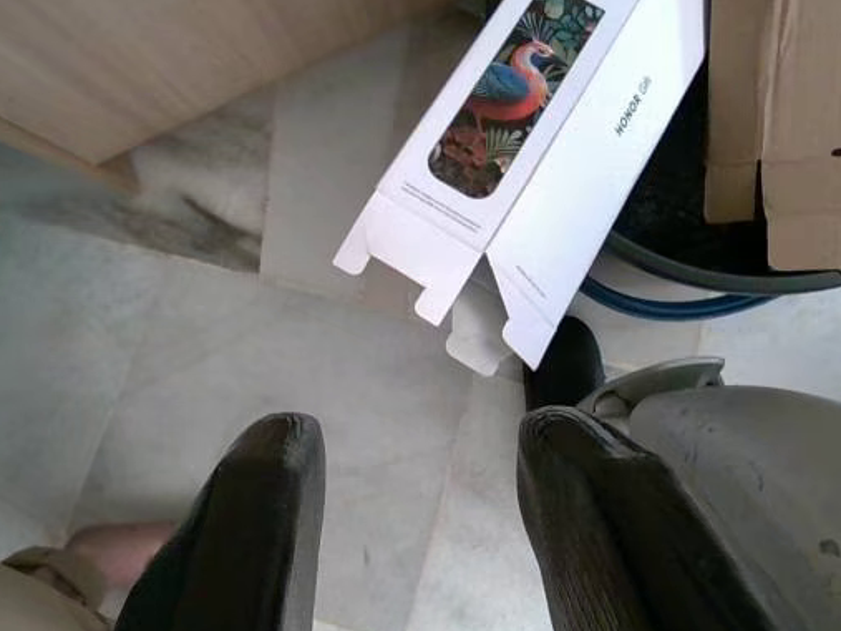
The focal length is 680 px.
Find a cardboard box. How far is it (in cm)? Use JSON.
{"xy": [803, 73], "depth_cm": 31.9}
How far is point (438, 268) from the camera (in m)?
0.320
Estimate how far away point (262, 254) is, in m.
0.673
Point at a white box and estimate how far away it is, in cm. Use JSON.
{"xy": [460, 198], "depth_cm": 32.6}
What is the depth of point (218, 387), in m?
0.684
